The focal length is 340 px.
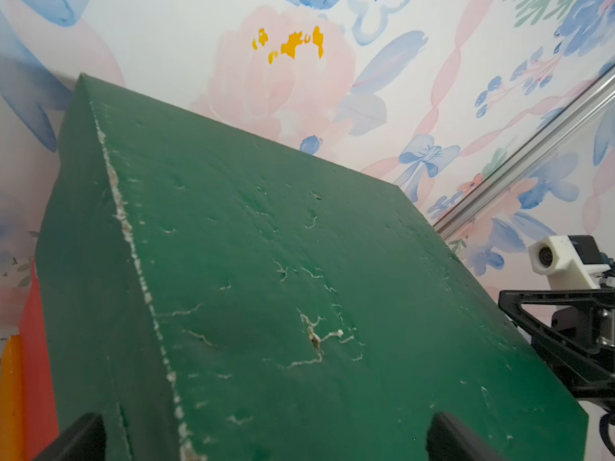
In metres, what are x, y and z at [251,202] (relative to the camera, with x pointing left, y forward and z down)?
(0.032, 0.186, -0.014)

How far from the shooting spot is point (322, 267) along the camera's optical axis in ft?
0.630

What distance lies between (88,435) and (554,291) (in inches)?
12.99

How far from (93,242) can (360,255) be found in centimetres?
15.7

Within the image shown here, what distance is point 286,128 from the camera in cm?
36.3

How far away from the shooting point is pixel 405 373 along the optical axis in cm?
17.7

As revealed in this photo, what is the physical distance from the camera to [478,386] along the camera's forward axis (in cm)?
21.6

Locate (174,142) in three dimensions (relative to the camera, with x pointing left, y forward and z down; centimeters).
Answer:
(7.1, 17.4, -4.3)

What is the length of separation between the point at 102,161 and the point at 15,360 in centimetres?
22.4

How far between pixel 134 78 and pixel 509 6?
1.323 feet

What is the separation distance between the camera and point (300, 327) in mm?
147

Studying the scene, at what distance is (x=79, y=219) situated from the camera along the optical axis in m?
0.151

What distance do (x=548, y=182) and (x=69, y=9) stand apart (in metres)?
0.759

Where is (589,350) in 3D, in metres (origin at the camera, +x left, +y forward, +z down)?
(-0.204, 0.277, 0.083)

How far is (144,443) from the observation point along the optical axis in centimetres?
9.8

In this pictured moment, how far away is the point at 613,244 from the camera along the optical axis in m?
0.625

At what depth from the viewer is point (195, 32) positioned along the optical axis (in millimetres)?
249

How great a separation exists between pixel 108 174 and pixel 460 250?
754mm

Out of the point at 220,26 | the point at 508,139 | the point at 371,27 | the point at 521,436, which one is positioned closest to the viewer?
the point at 521,436

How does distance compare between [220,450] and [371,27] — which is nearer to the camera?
[220,450]

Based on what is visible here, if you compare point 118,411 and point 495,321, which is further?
point 495,321

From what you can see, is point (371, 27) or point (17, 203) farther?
point (371, 27)

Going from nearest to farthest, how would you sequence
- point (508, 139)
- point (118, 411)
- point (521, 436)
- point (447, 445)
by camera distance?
point (447, 445) → point (118, 411) → point (521, 436) → point (508, 139)
